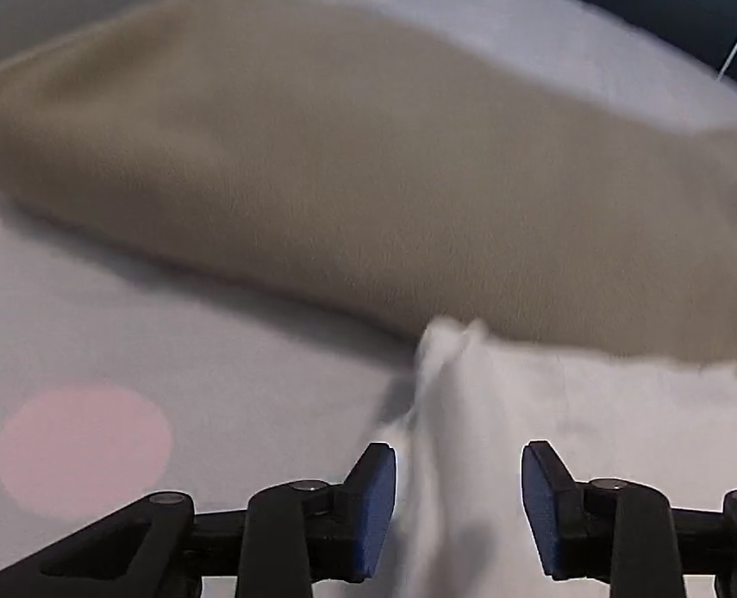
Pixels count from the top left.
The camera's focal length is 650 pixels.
The polka-dot bed near 31,351 lies at roughly 0.25 meters from the camera.
As far as I can tell, the spot at pixel 109,445 is 0.23 meters from the camera.
Going straight from the spot at pixel 149,381 to the polka-dot bed near 31,351 covers 0.06 meters.
Measured from the camera, the spot at pixel 725,269 is 0.32 meters away.
The range from the camera to the spot at pixel 314,127 is 0.30 meters.
